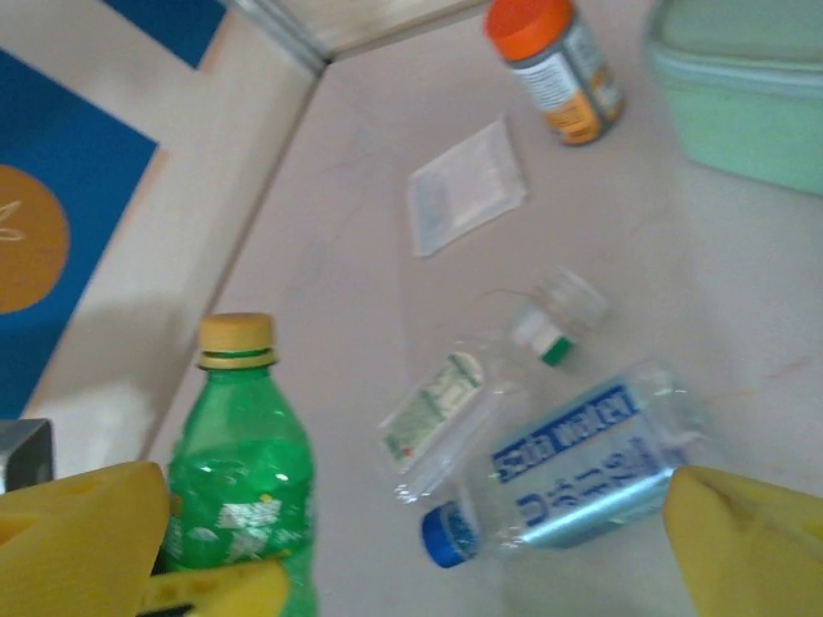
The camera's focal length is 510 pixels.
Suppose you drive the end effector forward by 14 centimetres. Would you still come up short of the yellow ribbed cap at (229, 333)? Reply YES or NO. NO
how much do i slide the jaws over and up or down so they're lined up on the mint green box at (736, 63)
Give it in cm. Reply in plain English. 13.7 centimetres to the right and 7.0 centimetres up, then it's aligned.
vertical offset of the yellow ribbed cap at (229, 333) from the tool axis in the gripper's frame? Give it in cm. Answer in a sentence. In the tool frame, the vertical correction needed to align with the yellow ribbed cap at (229, 333) is 2.5 centimetres down.
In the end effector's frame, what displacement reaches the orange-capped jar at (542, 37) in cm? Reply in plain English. To get to the orange-capped jar at (542, 37): 7.3 centimetres to the right, 8.2 centimetres up and 26.3 centimetres forward.
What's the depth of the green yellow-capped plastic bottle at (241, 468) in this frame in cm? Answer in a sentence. It's about 18.9 centimetres away.
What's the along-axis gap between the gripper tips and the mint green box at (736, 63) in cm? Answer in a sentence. The mint green box at (736, 63) is 17.1 centimetres ahead.
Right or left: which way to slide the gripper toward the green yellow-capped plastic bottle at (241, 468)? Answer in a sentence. Pretty sure it's left.
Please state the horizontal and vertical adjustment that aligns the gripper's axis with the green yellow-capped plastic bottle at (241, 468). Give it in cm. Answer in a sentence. To line the gripper up with the green yellow-capped plastic bottle at (241, 468) in its own frame, it should move 6.5 centimetres to the left and 6.7 centimetres down.
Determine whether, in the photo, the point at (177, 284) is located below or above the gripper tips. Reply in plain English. The point at (177, 284) appears above the gripper tips in the photo.
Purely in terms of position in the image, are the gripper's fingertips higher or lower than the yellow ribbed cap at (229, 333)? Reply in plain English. The gripper's fingertips are lower in the image.
